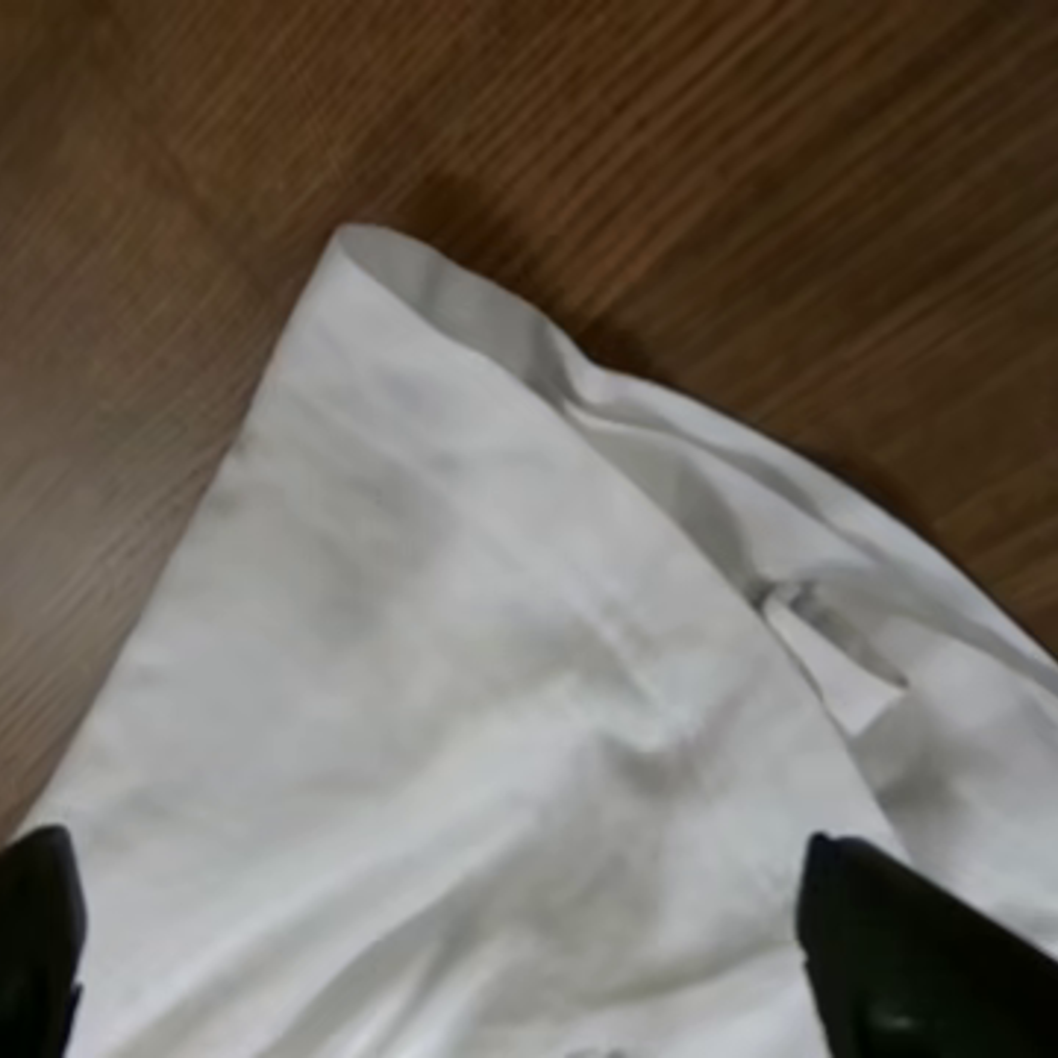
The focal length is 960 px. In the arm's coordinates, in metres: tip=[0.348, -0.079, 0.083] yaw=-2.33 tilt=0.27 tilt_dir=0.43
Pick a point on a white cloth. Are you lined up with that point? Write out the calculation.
White cloth: at (551, 656)
Going straight down, the gripper lands at: (589, 553)
Offset right in the image ~ -0.006 m
Offset up in the image ~ -0.021 m
Image right, in the arm's axes = (cos(yaw), sin(yaw)) = (cos(-2.33), sin(-2.33)) = (-0.688, -0.725)
Image up, in the arm's axes = (-sin(yaw), cos(yaw)) = (0.725, -0.688)
Move = offset right * image right + offset up * image up = -0.006 * (-0.688, -0.725) + (-0.021) * (0.725, -0.688) = (-0.011, 0.019) m
Goal = tip + move = (0.348, -0.079) + (-0.011, 0.019) = (0.337, -0.060) m
Distance to move = sqrt((-0.011)**2 + 0.019**2) = 0.022 m
Lined up (within 0.02 m)? 0.022 >= 0.02, so no
